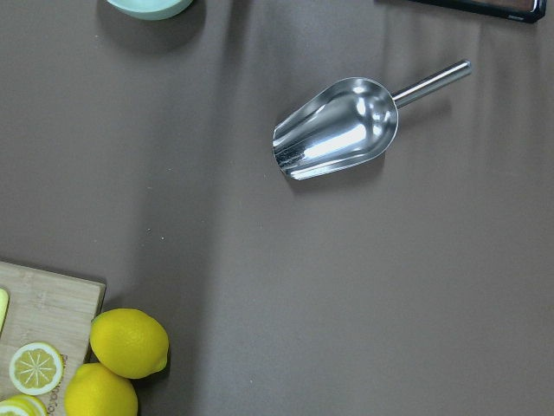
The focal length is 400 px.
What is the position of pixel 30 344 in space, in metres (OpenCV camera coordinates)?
(-0.281, 0.156, 0.453)

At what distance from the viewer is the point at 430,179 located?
0.496 metres

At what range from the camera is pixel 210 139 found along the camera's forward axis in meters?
0.492

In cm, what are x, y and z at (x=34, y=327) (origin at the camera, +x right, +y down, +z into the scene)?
(-27.9, 13.7, 45.6)

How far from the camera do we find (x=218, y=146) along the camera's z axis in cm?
49.1

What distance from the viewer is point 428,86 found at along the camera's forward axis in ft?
1.477

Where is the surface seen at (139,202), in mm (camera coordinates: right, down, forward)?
(-167, -5, 484)

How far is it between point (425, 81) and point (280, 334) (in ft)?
1.106

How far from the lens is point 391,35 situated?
50.7 centimetres

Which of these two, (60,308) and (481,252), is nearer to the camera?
(60,308)

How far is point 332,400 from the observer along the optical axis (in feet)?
1.564

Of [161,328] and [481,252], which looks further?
[481,252]

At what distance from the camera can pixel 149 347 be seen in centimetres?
42.2

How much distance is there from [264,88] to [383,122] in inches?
5.97

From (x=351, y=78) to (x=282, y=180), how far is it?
14.3 centimetres

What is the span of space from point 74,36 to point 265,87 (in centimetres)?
24.4

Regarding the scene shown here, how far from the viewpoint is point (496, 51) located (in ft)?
1.670

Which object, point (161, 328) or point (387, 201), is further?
point (387, 201)

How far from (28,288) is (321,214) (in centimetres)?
35.2

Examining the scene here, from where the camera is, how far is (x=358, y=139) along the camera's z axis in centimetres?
47.4

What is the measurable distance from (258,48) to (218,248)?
252mm
